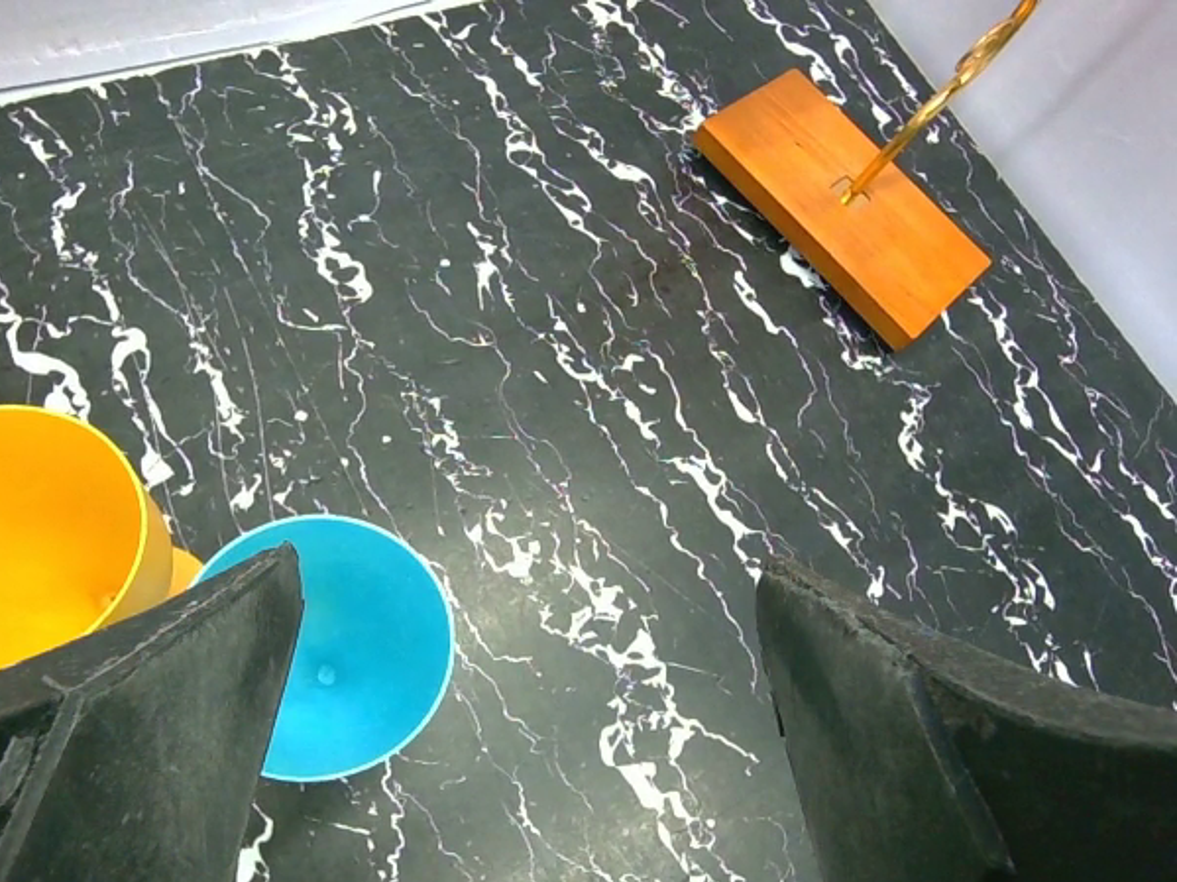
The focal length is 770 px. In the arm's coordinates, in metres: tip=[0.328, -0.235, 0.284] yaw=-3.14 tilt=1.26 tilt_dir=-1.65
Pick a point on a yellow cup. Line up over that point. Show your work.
Yellow cup: at (48, 549)
Where the gripper would land: (402, 701)
Gap right in the image: about -0.151 m
Gap up in the image: about 0.047 m
Image right, in the arm's axes = (cos(yaw), sin(yaw)) = (cos(-3.14), sin(-3.14)) = (-1.000, -0.002)
Image up, in the arm's axes = (-sin(yaw), cos(yaw)) = (0.002, -1.000)
Move = gap right * image right + gap up * image up = -0.151 * (-1.000, -0.002) + 0.047 * (0.002, -1.000) = (0.151, -0.047) m
Goal = tip + move = (0.328, -0.235) + (0.151, -0.047) = (0.479, -0.282) m
Distance to move = sqrt(0.151^2 + (-0.047)^2) = 0.158 m
Lined up to begin with (within 0.02 m)? 0.158 >= 0.02, so no
